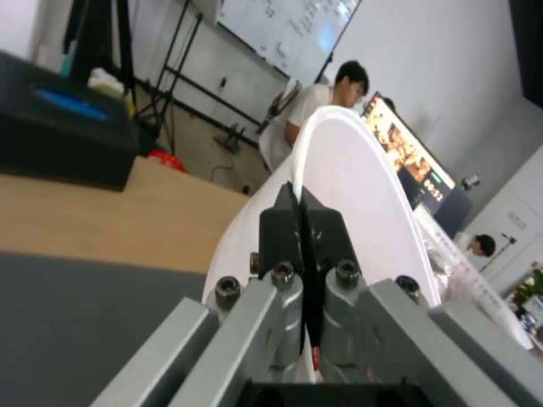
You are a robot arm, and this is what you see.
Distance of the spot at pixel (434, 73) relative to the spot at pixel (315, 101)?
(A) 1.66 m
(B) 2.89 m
(B) 2.89 m
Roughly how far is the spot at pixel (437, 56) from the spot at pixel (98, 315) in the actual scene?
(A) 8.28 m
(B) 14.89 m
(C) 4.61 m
(C) 4.61 m
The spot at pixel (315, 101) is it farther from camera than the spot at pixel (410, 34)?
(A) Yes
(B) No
(B) No
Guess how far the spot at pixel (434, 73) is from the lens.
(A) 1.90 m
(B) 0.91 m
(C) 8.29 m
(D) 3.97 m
(D) 3.97 m
